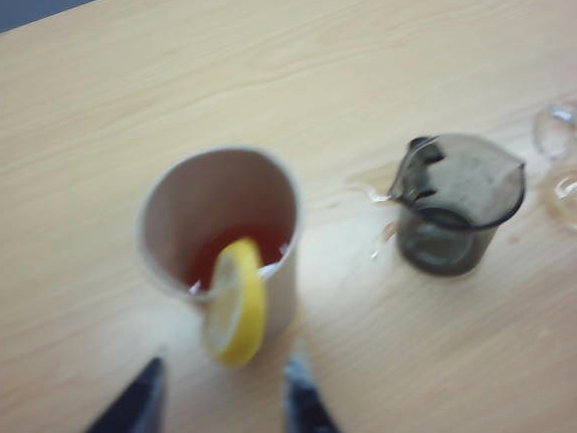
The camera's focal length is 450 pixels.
1. Please give distance of the off-white tapered paper cup near (224, 229) from the thin pale-yellow lemon slice near (236, 302). Report lengths in centimetres. Format: JSON
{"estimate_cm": 9.8}
2. Report the depth value at the thin pale-yellow lemon slice near (236, 302). Report lengths in centimetres. Format: JSON
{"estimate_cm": 15.8}
3. please estimate depth for the off-white tapered paper cup near (224, 229)
Report lengths in centimetres. Format: JSON
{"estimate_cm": 25.3}
4. The thin pale-yellow lemon slice near (236, 302) — real length? Report lengths in centimetres. Format: JSON
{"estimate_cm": 4.5}
